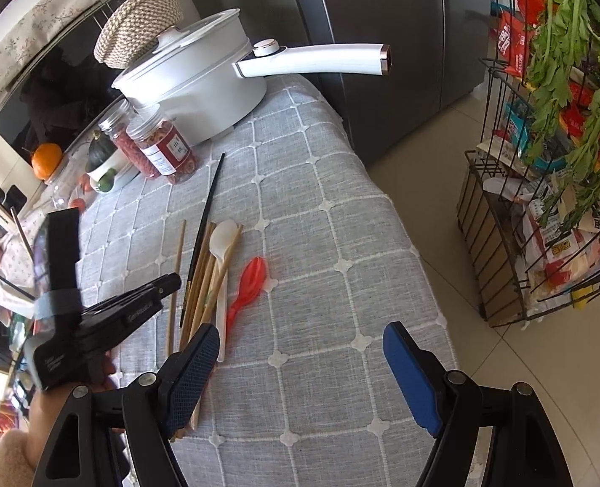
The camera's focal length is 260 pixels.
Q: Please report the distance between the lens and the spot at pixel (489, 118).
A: 670 millimeters
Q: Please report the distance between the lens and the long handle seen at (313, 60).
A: 258 millimeters
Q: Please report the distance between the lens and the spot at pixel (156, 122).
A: 273 millimeters
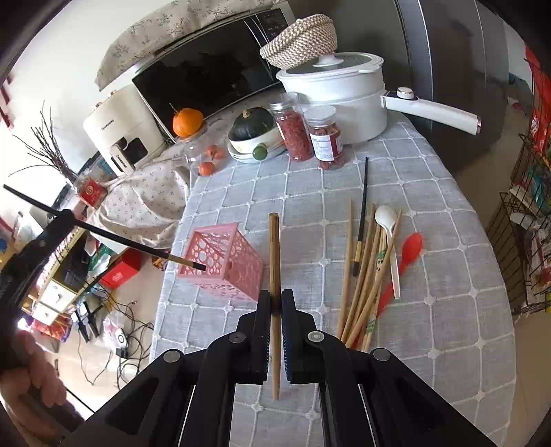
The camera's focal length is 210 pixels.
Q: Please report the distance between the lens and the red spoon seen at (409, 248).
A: 252 millimeters
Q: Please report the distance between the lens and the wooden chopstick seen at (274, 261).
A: 134 millimeters
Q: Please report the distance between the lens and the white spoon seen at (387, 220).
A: 281 millimeters
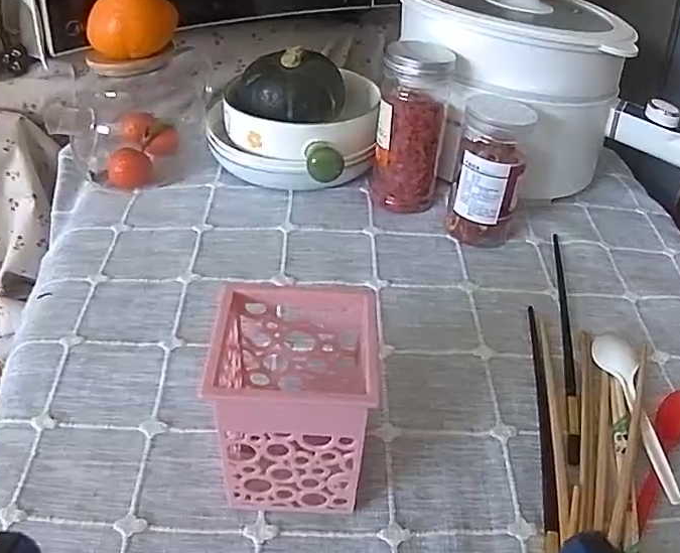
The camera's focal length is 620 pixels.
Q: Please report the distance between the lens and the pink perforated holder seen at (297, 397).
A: 257 millimeters
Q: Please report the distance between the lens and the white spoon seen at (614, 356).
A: 412 millimeters
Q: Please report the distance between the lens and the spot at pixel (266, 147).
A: 535 millimeters
